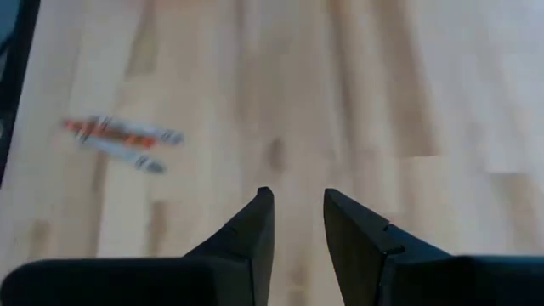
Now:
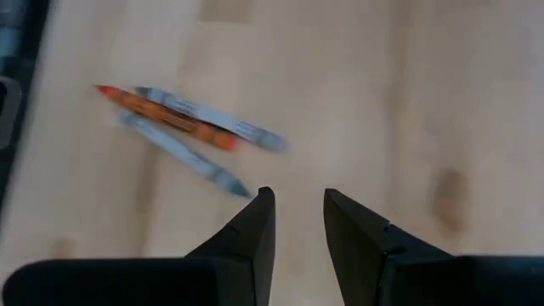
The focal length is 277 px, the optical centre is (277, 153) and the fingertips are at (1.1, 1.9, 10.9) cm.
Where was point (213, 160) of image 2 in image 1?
[140, 153]
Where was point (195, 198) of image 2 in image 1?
[131, 178]
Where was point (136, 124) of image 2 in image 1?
[89, 140]
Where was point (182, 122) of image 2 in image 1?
[119, 135]
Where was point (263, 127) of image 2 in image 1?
[170, 131]
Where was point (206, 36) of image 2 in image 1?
[132, 85]
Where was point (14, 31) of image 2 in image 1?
out of view
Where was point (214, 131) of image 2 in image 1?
[140, 137]
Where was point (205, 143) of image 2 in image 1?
[134, 144]
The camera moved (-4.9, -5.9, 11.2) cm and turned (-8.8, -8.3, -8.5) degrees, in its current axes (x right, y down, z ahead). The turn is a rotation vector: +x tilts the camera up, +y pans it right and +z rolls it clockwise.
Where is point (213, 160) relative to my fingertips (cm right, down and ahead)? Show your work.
Same point in image 1: (140, 153)
Lens distortion: small
With the camera's turn undone = (140, 153) rotated by (8.8, 8.3, 8.5) degrees = (190, 95)
Disparity in y = 95 - 160 = -65 px
Pixels from centre = 95 - 153 = -58 px
Depth = (focal length * move down - pixels from centre * move ahead) / disparity = (277 * (-5.9) - (-58) * 11.2) / (-65) = (-1634.3 - (-649.6)) / (-65) = -984.7 / (-65) = 15.1 cm
Right of the camera = (x - centre x) * depth / focal length = (213 - 277) * 15.1 / 277 = -3.5 cm
Down from the camera = (y - centre y) * depth / focal length = (160 - 153) * 15.1 / 277 = 0.4 cm
Offset = (right, down, depth) - fingertips = (-3.5, 0.4, 15.1) - (1.1, 1.9, 10.9) = (-4.6, -1.5, 4.2) cm
Would the fingertips close on that exact spot? no
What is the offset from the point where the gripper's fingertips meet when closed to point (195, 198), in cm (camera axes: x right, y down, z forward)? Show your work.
Same point in image 1: (131, 178)
Lens distortion: small
With the camera's turn undone = (131, 178) rotated by (8.8, 8.3, 8.5) degrees = (180, 117)
Disparity in y = 117 - 198 = -81 px
Pixels from centre = 117 - 153 = -36 px
Depth = (focal length * move down - pixels from centre * move ahead) / disparity = (277 * (-5.9) - (-36) * 11.2) / (-81) = (-1634.3 - (-403.2)) / (-81) = -1231.1 / (-81) = 15.2 cm
Right of the camera = (x - centre x) * depth / focal length = (195 - 277) * 15.2 / 277 = -4.5 cm
Down from the camera = (y - centre y) * depth / focal length = (198 - 153) * 15.2 / 277 = 2.5 cm
Offset = (right, down, depth) - fingertips = (-4.5, 2.5, 15.2) - (1.1, 1.9, 10.9) = (-5.6, 0.6, 4.3) cm
Would the fingertips close on that exact spot? no
